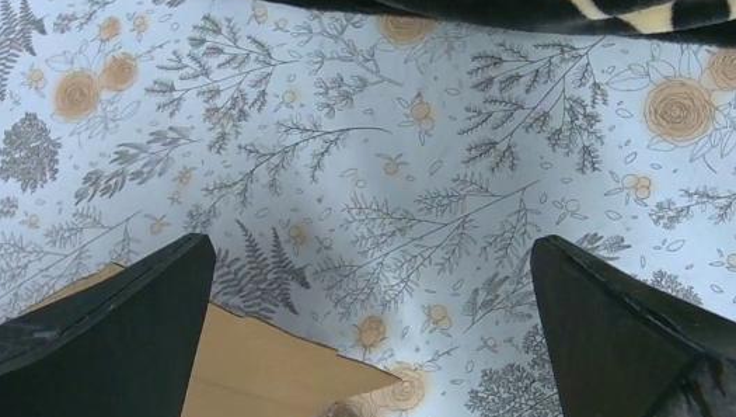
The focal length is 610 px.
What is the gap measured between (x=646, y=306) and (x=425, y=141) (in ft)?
0.995

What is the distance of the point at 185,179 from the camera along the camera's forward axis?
0.437 m

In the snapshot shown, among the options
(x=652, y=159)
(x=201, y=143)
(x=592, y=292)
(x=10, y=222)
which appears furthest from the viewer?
(x=10, y=222)

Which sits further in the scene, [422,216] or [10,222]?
[10,222]

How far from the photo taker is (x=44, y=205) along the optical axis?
0.465 m

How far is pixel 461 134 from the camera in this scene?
1.281 feet

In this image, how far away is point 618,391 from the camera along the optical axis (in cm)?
9.9

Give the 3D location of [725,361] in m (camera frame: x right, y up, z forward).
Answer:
(0.044, -0.019, 0.074)

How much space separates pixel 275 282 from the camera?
41.4 centimetres

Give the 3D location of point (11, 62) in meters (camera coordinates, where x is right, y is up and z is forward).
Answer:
(-0.288, 0.118, 0.484)

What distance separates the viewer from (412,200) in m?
0.395

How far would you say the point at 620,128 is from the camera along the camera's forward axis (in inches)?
14.44

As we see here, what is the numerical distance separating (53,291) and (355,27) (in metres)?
0.296

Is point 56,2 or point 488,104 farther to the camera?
point 56,2

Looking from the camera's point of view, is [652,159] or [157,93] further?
[157,93]

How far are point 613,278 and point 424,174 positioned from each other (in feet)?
0.928

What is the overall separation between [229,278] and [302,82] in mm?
145

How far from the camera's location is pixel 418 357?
0.387 m

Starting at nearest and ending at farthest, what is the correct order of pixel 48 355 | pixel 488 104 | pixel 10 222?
pixel 48 355
pixel 488 104
pixel 10 222

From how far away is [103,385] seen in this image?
0.306 ft

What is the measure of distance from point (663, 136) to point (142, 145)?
0.356m

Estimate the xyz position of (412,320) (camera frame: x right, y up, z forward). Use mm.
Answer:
(29, -71, 389)
